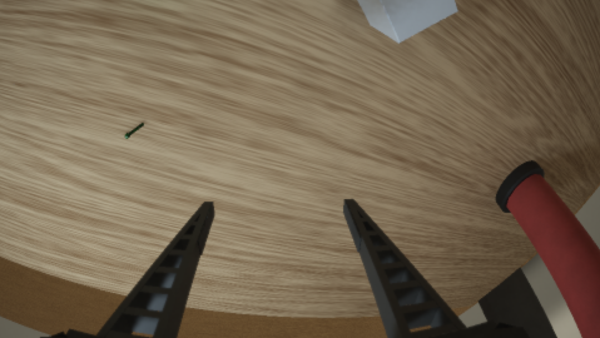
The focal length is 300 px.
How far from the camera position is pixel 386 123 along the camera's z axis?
0.865ft

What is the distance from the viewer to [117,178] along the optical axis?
25.1cm

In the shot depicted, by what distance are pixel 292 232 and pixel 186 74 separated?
0.698ft

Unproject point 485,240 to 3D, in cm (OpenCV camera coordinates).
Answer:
(34.1, 13.2, 46.9)

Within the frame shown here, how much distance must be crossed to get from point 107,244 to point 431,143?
1.290ft

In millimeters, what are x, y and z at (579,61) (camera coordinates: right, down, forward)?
(362, -132, 249)

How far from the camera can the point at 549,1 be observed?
198 mm

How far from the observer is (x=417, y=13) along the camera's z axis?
0.504 feet

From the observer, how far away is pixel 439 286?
0.555m

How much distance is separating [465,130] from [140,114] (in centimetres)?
31.4

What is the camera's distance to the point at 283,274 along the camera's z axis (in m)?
0.402

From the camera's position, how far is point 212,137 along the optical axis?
0.242 metres

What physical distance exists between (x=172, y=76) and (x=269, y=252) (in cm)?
24.1

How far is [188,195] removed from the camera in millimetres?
280

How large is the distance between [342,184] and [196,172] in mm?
145

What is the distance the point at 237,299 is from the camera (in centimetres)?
43.5

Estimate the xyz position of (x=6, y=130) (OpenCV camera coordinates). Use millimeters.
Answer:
(-282, -36, 188)

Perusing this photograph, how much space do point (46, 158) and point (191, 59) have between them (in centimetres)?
18.3
